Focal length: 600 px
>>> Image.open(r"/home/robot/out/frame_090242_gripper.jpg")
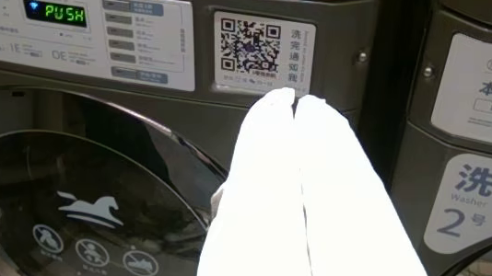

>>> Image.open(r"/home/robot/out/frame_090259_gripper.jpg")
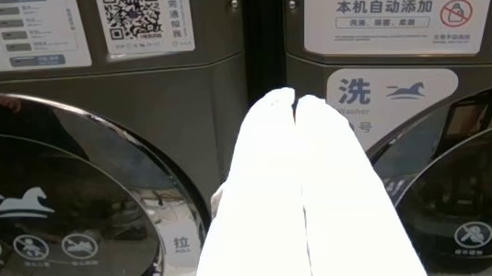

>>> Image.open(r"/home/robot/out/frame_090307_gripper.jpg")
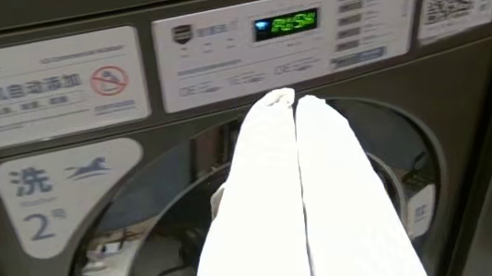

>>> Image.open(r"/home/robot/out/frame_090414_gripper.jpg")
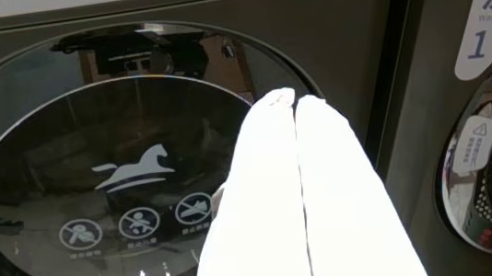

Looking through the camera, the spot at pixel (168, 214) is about 796 mm away.
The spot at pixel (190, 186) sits 782 mm from the camera.
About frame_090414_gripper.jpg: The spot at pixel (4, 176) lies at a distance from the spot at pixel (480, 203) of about 700 mm.
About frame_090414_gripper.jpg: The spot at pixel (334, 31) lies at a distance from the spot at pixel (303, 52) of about 42 mm.
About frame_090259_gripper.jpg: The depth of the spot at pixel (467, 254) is 917 mm.
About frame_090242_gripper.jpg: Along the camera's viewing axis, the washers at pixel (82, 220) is 857 mm out.
